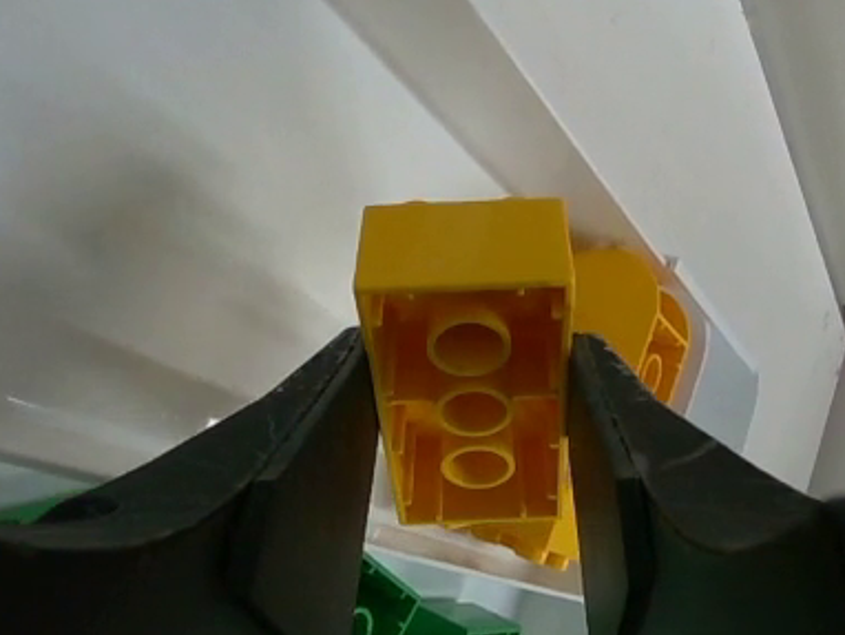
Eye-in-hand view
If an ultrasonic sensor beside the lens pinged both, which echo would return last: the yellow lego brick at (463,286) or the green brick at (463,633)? The green brick
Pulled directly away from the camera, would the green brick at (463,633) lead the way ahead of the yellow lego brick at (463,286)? Yes
